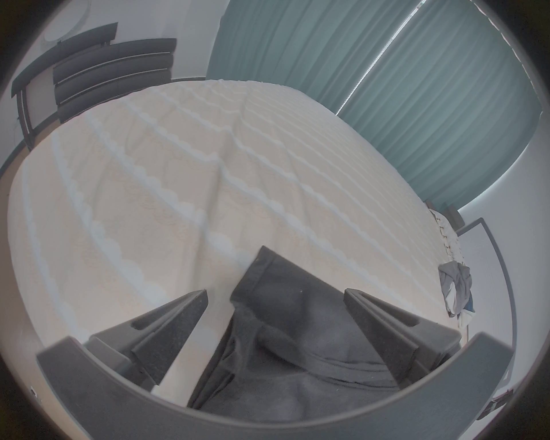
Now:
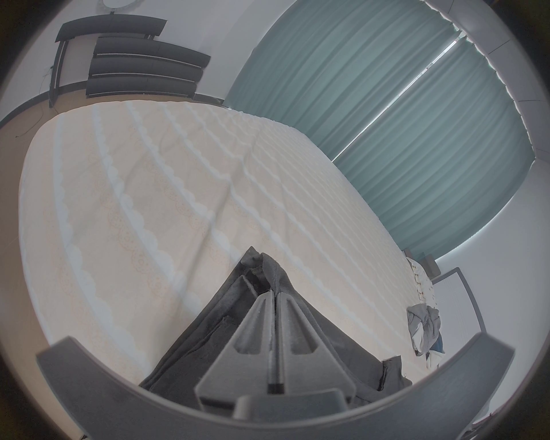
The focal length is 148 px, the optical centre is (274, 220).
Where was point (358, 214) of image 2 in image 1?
[377, 169]
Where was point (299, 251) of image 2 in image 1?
[324, 231]
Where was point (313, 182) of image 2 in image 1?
[322, 140]
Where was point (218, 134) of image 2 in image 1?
[196, 109]
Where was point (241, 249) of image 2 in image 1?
[251, 249]
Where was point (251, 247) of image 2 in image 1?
[263, 247]
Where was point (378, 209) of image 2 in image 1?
[394, 160]
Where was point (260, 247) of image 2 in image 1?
[275, 241]
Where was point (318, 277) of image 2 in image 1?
[351, 258]
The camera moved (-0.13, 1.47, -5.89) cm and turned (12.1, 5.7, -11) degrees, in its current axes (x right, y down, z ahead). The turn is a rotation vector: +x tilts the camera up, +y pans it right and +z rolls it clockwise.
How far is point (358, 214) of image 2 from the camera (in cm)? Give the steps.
In image 1: (377, 169)
Lens distortion: too large to triangulate
Depth ≈ 68.1 cm
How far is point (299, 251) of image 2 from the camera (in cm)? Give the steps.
In image 1: (324, 231)
Lens distortion: small
Corrected for the turn = (324, 231) rotated by (-12.1, -5.7, 11) degrees = (304, 271)
Shift in y = 271 - 251 = 20 px
Pixels from centre = 271 - 220 = 51 px
Depth = (focal length · move down - pixels from centre · move ahead) / shift = (148 · 1.47 - 51 · (-5.89)) / 20 = (217.56 - (-300.39)) / 20 = 517.95 / 20 = 25.9 cm
